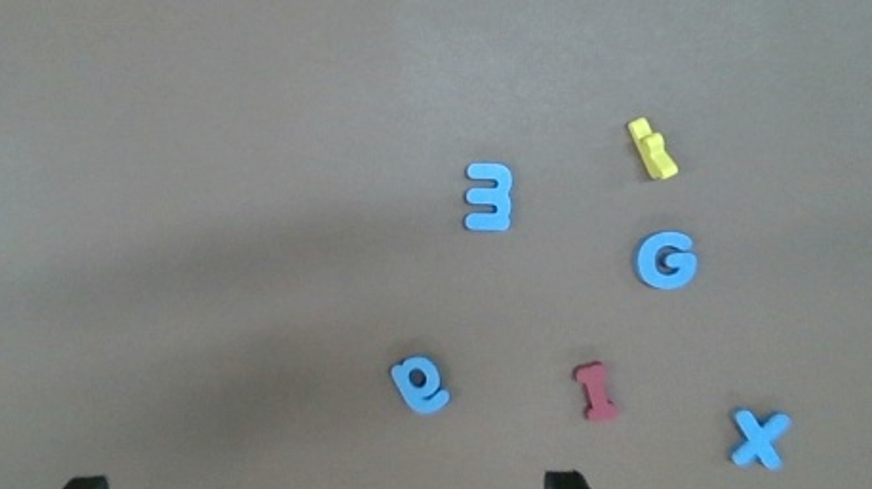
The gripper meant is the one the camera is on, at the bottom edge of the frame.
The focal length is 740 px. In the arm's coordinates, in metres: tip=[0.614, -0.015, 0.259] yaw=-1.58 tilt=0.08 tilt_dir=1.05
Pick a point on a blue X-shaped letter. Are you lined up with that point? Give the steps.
Blue X-shaped letter: pixel (760, 436)
Spot straight below the gripper: (384, 287)
Error right in the picture ~ 0.207 m
Error up in the picture ~ -0.084 m
Picture right, in the arm's axes = (cos(yaw), sin(yaw)) = (cos(-1.58), sin(-1.58)) = (-0.009, -1.000)
Picture up, in the arm's axes = (-sin(yaw), cos(yaw)) = (1.000, -0.009)
Move = error right * picture right + error up * picture up = 0.207 * (-0.009, -1.000) + (-0.084) * (1.000, -0.009) = (-0.086, -0.206) m
New position = tip + move = (0.614, -0.015) + (-0.086, -0.206) = (0.528, -0.221) m
Length of the move = sqrt((-0.086)**2 + (-0.206)**2) = 0.223 m
Lined up (within 0.02 m)? 0.223 >= 0.02, so no
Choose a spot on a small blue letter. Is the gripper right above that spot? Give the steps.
Small blue letter: pixel (425, 398)
Spot straight below the gripper: (384, 287)
Error right in the picture ~ 0.023 m
Error up in the picture ~ -0.063 m
Picture right, in the arm's axes = (cos(yaw), sin(yaw)) = (cos(-1.58), sin(-1.58)) = (-0.009, -1.000)
Picture up, in the arm's axes = (-sin(yaw), cos(yaw)) = (1.000, -0.009)
Move = error right * picture right + error up * picture up = 0.023 * (-0.009, -1.000) + (-0.063) * (1.000, -0.009) = (-0.063, -0.022) m
New position = tip + move = (0.614, -0.015) + (-0.063, -0.022) = (0.551, -0.037) m
Length of the move = sqrt((-0.063)**2 + (-0.022)**2) = 0.067 m
Lined up (within 0.02 m)? 0.067 >= 0.02, so no
